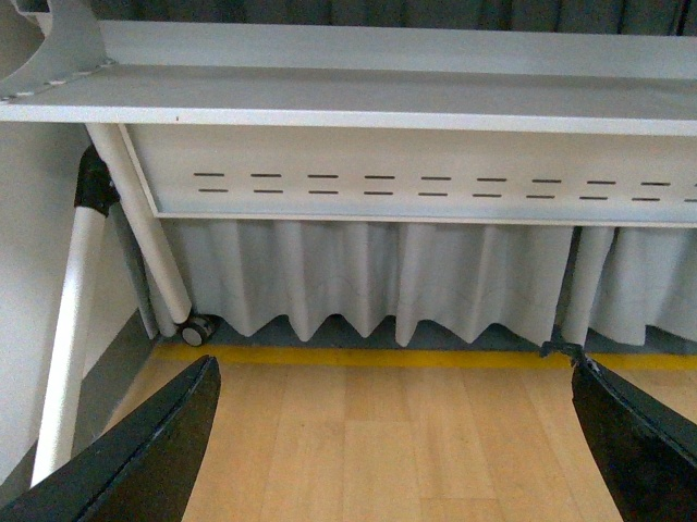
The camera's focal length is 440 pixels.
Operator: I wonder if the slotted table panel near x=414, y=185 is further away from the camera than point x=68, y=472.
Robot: Yes.
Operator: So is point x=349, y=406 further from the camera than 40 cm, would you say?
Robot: Yes.
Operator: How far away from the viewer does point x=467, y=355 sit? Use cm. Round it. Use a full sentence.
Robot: Point x=467, y=355 sits 89 cm from the camera.
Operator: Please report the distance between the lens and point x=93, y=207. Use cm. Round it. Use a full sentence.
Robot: The depth of point x=93, y=207 is 64 cm.
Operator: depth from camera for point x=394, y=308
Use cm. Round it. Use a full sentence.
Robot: Point x=394, y=308 lies at roughly 91 cm from the camera.
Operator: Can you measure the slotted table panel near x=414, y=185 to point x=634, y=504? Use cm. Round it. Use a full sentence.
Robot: The actual distance between the slotted table panel near x=414, y=185 and point x=634, y=504 is close to 65 cm.
